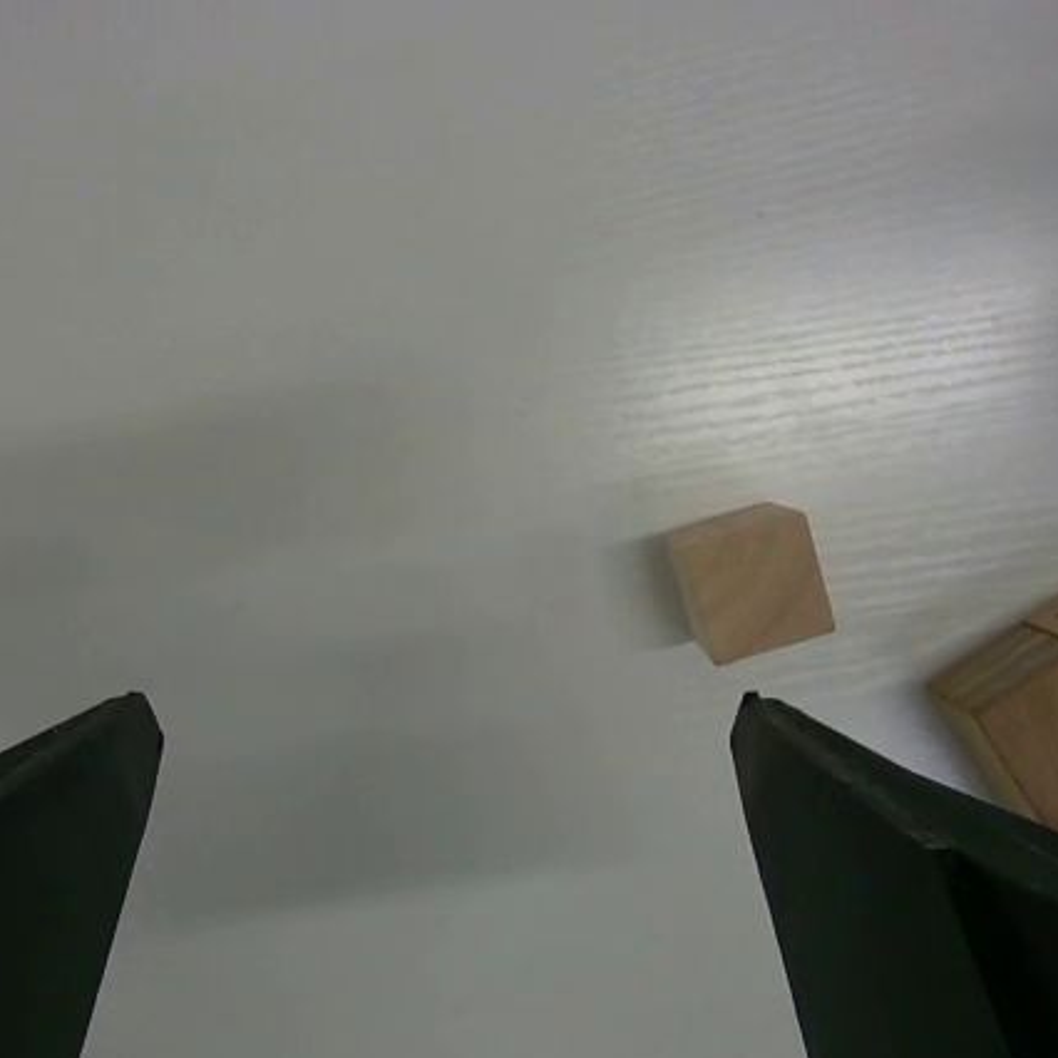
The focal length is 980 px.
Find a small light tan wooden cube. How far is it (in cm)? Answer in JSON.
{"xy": [751, 582], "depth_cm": 22.4}
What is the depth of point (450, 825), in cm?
26.7
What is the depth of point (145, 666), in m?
0.26
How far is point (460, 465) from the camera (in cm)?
25.1
